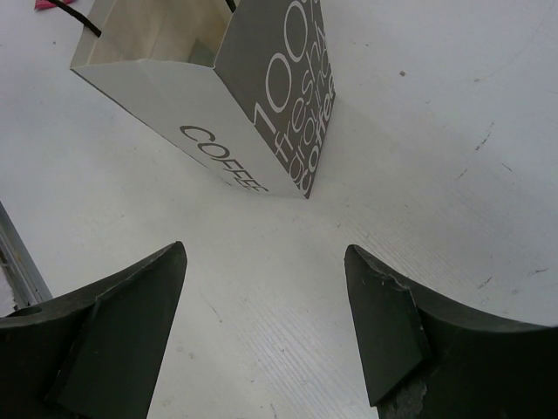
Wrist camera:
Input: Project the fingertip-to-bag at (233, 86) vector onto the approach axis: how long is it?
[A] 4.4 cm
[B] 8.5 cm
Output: B
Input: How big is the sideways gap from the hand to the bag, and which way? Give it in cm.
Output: 1.9 cm to the left
